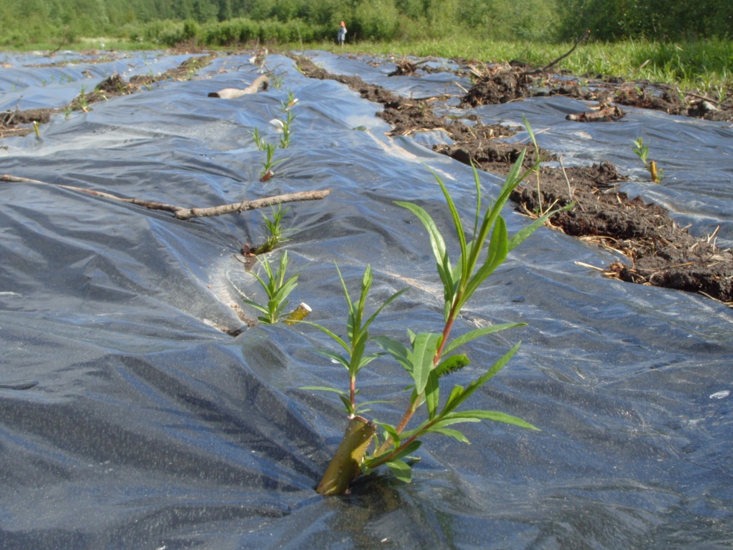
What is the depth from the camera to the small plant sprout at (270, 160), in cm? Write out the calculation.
Opposite edges: (268, 143), (264, 182)
Real span across the line of sight ≈ 31.5 cm
Apparent span = √((268 - 264)² + (182 - 143)²) = 39 px
Focal length ≈ 600 px
Distance from the camera = focal length × real span / apparent span = 600 × 31.5 / 39 = 484.6 cm
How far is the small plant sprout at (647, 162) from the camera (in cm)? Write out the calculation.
Opposite edges: (635, 140), (660, 180)
Real span across the line of sight ≈ 40.8 cm
Apparent span = √((660 - 635)² + (180 - 140)²) = 47 px
Distance from the camera = focal length × real span / apparent span = 600 × 40.8 / 47 = 520.9 cm
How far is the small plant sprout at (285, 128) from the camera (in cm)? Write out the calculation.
Opposite edges: (287, 108), (279, 148)
Real span across the line of sight ≈ 37.8 cm
Apparent span = √((287 - 279)² + (148 - 108)²) = 41 px
Distance from the camera = focal length × real span / apparent span = 600 × 37.8 / 41 = 553.2 cm
